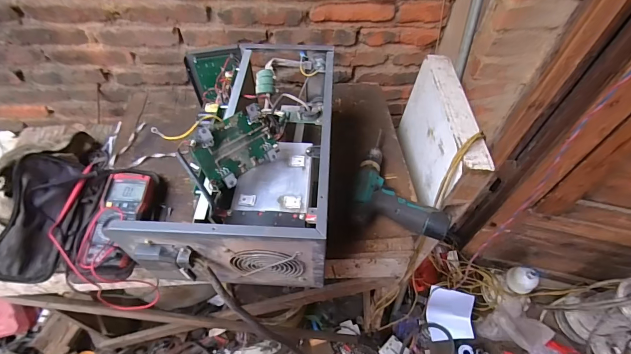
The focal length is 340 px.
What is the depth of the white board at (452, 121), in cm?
81.5
